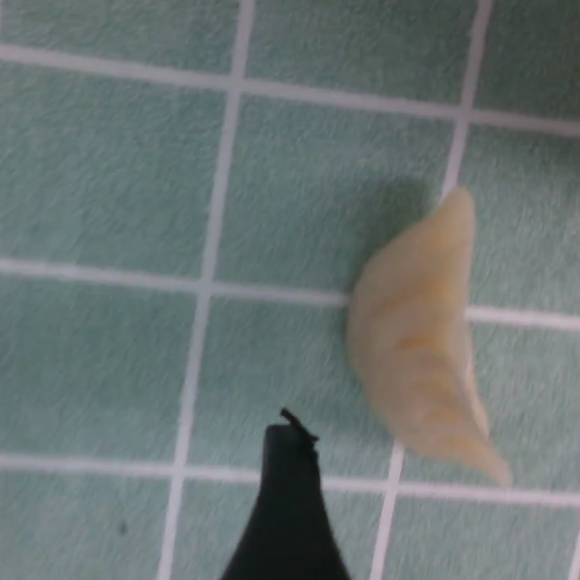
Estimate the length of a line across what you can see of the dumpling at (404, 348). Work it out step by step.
True size ≈ 2.6 cm
Opposite edges: (349, 356), (470, 339)
Size in pixels = √((470 - 349)² + (356 - 339)²) = 122 px
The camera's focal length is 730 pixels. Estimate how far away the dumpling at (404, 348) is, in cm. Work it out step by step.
Depth = focal length · true size / size in pixels = 730 · 2.6 / 122 = 15.6 cm
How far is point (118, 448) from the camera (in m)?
0.154
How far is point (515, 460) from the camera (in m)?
0.167
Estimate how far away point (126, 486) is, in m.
0.155
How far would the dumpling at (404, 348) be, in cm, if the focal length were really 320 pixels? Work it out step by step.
Depth = focal length · true size / size in pixels = 320 · 2.6 / 122 = 6.8 cm
